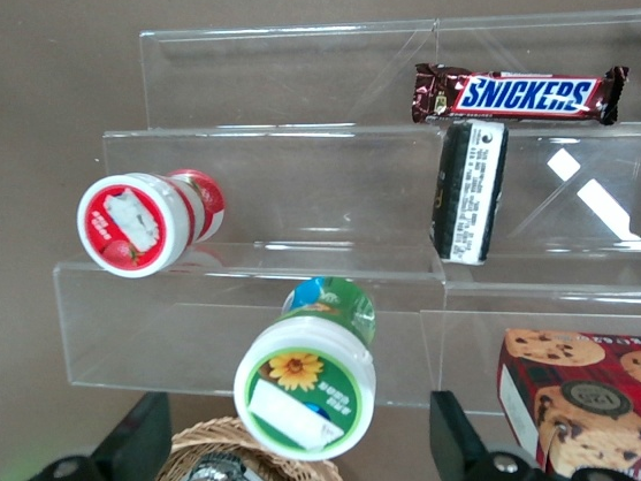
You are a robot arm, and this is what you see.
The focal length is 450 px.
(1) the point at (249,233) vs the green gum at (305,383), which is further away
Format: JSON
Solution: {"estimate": "point at (249,233)"}
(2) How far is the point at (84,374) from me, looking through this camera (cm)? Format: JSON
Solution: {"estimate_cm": 27.7}
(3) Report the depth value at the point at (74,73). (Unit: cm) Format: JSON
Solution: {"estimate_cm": 39.6}
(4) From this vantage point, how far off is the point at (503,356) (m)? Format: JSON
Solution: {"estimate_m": 0.229}
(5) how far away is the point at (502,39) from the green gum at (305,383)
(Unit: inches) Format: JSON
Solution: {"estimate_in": 12.3}
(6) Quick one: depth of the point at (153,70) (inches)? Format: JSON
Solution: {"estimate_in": 15.2}
